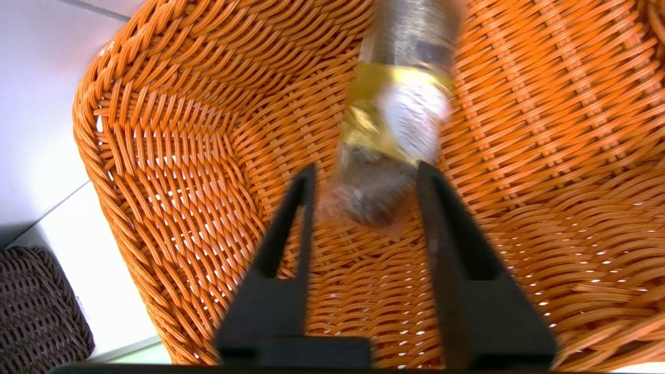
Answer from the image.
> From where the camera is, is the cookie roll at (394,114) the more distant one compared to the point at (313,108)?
No.
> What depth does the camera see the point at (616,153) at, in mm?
I'd say 155 mm.
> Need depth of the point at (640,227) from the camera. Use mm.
The depth is 125 mm.
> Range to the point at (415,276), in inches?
Roughly 6.9 in from the viewpoint.
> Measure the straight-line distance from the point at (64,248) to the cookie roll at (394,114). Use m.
Approximately 0.405 m.
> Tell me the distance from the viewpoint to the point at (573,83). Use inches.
Somewhere near 6.3 in.
